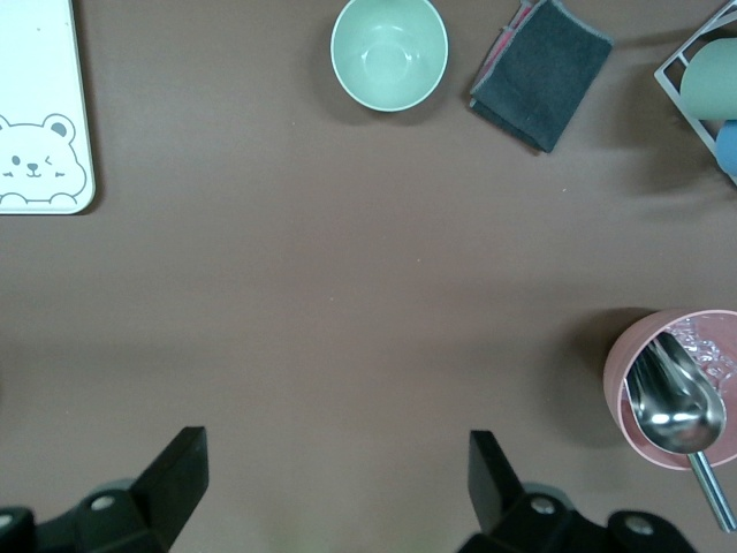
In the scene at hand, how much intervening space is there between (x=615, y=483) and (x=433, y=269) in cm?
41.0

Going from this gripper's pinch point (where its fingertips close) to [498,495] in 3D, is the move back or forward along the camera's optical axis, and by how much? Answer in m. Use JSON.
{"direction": "back", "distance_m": 0.050}

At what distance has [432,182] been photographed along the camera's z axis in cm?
53.3

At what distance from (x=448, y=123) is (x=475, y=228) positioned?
5.04 inches

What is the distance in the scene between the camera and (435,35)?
458 millimetres

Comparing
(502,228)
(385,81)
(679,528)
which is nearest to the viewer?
(385,81)

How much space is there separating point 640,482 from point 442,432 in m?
0.299

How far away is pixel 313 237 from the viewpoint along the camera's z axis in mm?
540

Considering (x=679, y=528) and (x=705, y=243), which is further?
(x=679, y=528)

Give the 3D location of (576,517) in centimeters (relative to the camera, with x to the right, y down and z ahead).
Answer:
(4.8, 5.6, 10.4)

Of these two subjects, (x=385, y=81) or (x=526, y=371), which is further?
(x=526, y=371)

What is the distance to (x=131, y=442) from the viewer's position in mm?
584

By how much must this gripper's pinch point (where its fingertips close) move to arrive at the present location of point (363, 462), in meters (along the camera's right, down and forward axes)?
(0.000, 0.190, 0.440)

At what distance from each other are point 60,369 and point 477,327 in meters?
0.533

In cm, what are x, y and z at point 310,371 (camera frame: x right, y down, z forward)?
(-7.8, 12.0, 57.4)

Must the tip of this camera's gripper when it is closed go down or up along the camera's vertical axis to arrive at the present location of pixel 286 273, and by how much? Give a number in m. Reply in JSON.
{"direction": "up", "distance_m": 0.065}

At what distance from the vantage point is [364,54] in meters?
0.487

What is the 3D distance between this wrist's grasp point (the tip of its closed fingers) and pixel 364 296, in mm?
395

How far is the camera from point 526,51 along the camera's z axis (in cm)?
49.2

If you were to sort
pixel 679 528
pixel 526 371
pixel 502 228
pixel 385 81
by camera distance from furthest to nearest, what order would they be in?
pixel 679 528
pixel 526 371
pixel 502 228
pixel 385 81

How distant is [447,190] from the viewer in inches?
21.07

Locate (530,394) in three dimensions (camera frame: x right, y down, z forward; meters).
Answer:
(0.212, 0.155, 0.594)

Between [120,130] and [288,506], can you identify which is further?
[288,506]

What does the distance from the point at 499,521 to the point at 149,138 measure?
54.1 cm

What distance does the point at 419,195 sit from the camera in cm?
53.5

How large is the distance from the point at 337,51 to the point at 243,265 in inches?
10.42

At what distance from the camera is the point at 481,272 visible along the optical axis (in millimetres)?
557
